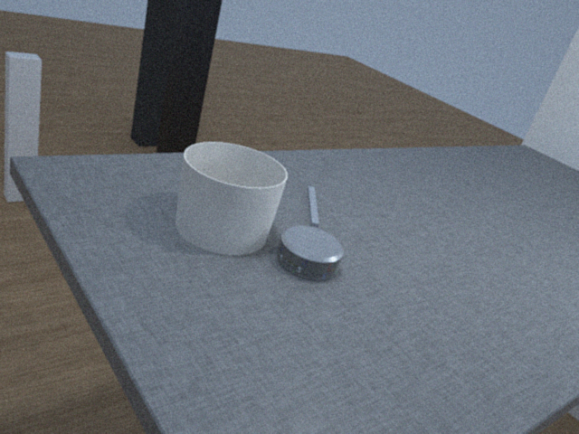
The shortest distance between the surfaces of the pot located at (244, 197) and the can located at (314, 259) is 0.019 m.
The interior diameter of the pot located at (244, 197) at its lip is 0.133 m.
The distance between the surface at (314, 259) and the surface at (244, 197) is 0.116 m.
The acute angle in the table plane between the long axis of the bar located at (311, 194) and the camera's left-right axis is 90 deg.
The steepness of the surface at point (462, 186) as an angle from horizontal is 0 deg.
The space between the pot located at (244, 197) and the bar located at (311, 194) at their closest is 0.084 m.
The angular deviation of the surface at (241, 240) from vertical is 3 deg.
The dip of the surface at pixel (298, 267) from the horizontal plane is 90 deg.
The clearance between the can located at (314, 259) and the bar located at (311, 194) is 0.067 m.
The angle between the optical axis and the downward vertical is 63 deg.
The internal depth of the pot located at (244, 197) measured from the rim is 0.092 m.
